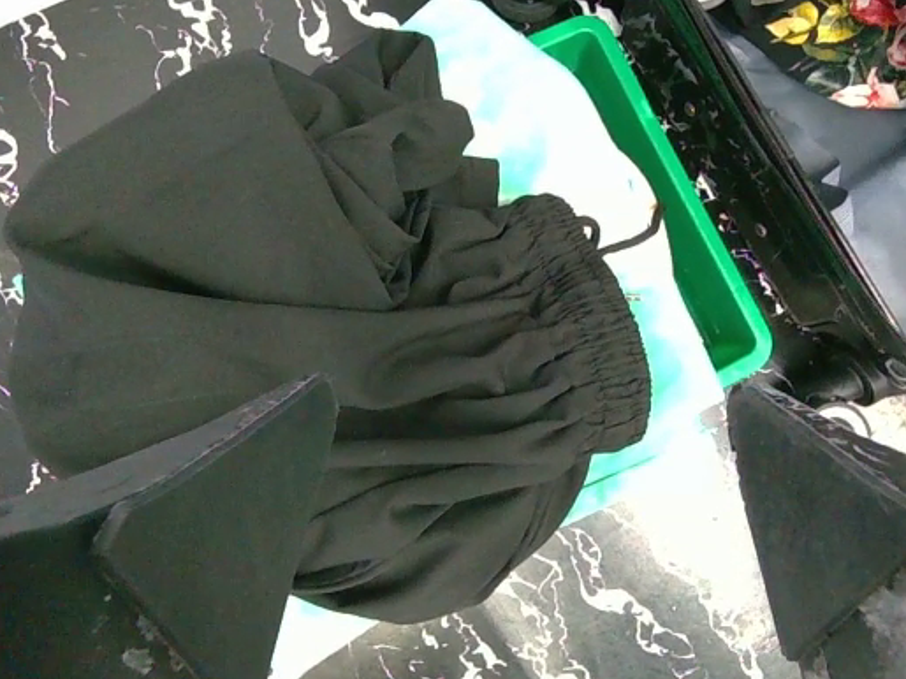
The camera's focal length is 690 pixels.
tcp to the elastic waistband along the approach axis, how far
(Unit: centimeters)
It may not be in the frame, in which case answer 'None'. 9.9
